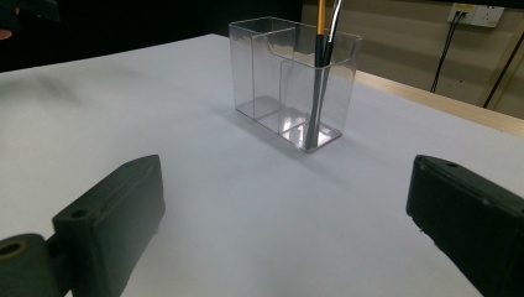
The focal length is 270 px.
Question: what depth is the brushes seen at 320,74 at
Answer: 8.4 inches.

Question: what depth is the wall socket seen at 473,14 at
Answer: 42.2 inches.

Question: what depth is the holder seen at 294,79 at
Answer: 9.2 inches.

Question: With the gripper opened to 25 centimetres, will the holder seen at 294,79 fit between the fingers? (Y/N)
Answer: Y.

